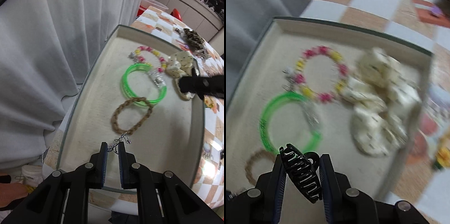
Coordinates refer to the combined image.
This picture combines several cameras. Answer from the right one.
### Does the gap between the lens and the spot at pixel (405, 165) exceed 10 cm? Answer yes or no.
yes

### Q: distance between the spot at pixel (282, 110) and the spot at pixel (251, 68)? Report lengths in centimetres.
around 7.5 cm

### Report the depth value at the spot at pixel (282, 110). Report lengths in centimetres.
around 20.9 cm

### Estimate the true distance between the spot at pixel (253, 108) and the spot at pixel (405, 165). Report lengths in centimetres.
around 20.8 cm

### What's the range from the camera to the spot at pixel (253, 108)? Report lengths in centimetres.
around 22.1 cm

